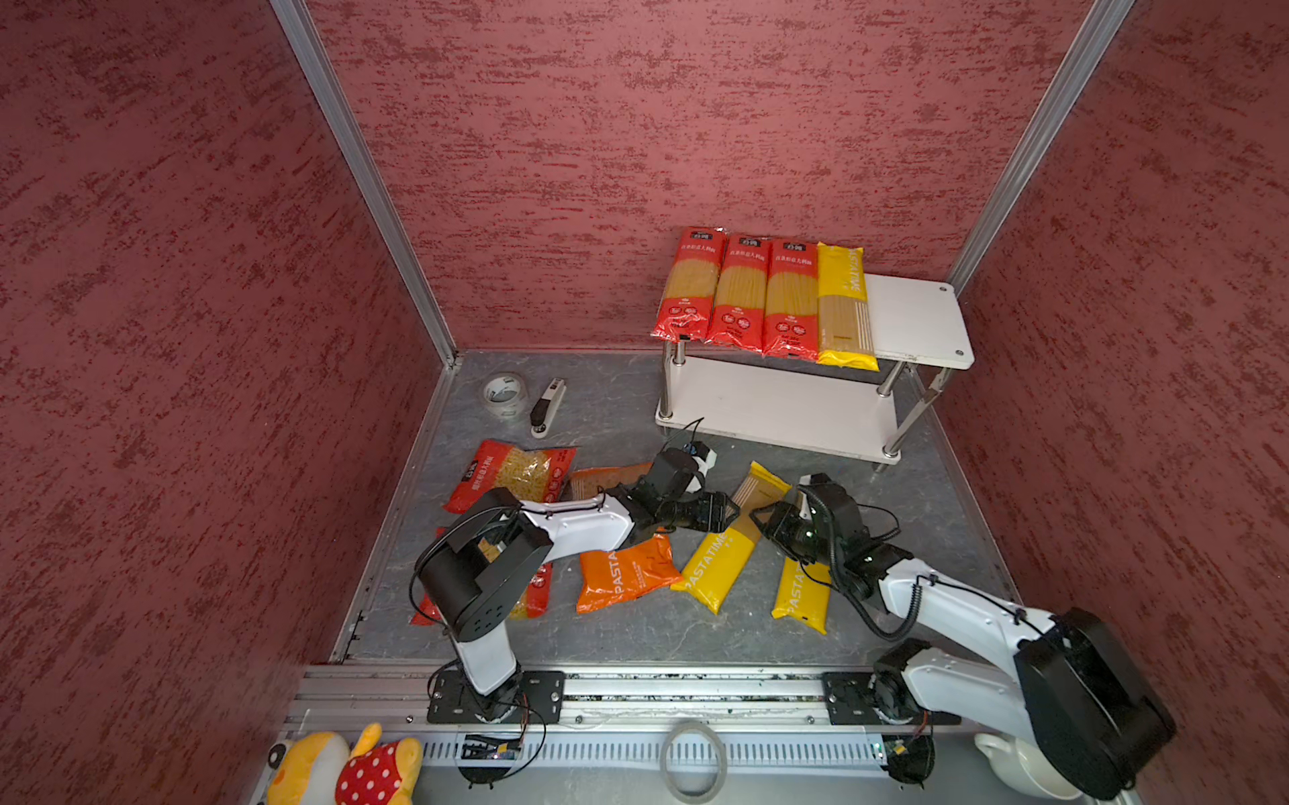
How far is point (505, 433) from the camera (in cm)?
108.1
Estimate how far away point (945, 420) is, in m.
1.153
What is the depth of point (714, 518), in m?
0.801
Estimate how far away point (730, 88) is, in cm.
78.9
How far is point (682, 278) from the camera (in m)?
0.832
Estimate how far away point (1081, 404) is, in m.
0.776
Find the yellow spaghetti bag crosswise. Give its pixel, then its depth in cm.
(844, 328), 75.7 cm
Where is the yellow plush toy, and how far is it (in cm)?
(320, 768), 63.8 cm
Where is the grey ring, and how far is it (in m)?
(689, 724), 0.756 m
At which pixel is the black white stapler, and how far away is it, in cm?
(544, 410), 107.7 cm
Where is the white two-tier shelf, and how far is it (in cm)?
(731, 394), 107.2 cm
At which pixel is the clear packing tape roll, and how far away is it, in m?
(506, 393), 1.146 m
